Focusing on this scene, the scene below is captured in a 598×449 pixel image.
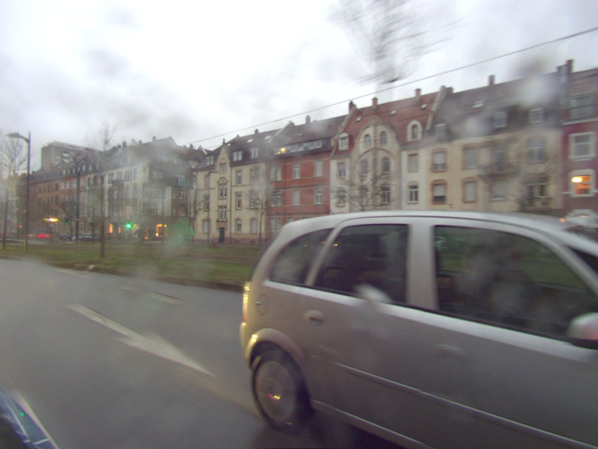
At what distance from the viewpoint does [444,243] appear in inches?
82.1

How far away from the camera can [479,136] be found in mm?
35945

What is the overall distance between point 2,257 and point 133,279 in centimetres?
1302

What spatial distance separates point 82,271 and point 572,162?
36.8m

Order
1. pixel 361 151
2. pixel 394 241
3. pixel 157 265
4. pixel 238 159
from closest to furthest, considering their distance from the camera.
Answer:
pixel 394 241 → pixel 157 265 → pixel 361 151 → pixel 238 159

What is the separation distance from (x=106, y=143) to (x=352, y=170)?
3241 centimetres

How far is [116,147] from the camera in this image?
53.6 ft

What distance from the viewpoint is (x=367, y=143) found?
43899 millimetres

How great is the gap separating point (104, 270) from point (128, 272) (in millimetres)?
1262

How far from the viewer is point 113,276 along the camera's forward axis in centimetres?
1091

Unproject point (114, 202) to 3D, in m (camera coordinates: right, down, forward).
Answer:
(-38.76, -4.37, 79.11)

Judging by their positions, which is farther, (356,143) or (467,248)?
(356,143)

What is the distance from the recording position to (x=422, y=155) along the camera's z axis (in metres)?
39.7

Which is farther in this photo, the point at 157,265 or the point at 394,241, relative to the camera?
the point at 157,265

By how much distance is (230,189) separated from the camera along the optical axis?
5797 centimetres

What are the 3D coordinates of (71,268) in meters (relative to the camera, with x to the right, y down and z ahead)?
(-8.01, 1.51, 13.30)

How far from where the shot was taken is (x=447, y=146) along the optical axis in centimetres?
3802

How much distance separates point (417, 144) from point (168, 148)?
54832 mm

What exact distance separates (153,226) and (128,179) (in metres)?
11.7

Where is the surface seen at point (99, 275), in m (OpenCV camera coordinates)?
(-5.91, 1.48, 11.18)

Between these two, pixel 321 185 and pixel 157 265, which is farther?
pixel 321 185

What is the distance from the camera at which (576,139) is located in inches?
1246

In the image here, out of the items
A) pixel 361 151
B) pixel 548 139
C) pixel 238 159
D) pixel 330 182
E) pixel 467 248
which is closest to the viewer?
pixel 467 248
